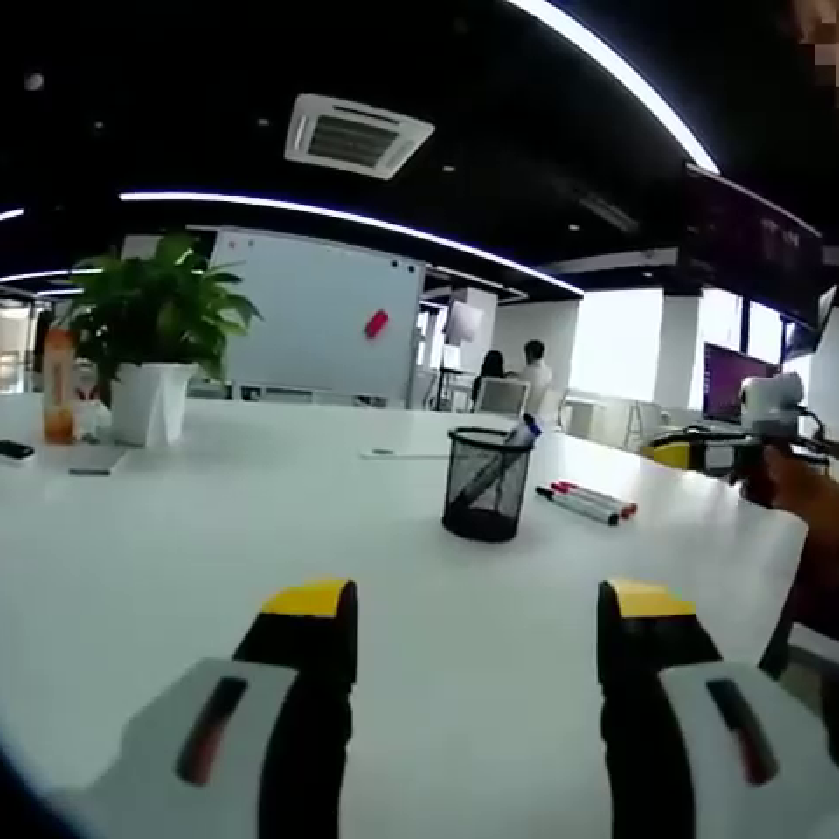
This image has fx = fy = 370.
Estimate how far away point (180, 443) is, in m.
0.477
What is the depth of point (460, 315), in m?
3.845
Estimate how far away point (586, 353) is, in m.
5.039
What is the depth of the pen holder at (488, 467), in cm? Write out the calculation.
Actual span ≈ 7.6 cm
Edges: (447, 478), (523, 491)
Span in pixels = √((523 − 447)² + (491 − 478)²) = 77 px
Distance from the camera = focal length × actual span ÷ span in pixels = 370 × 7.6 ÷ 77 = 36.5 cm
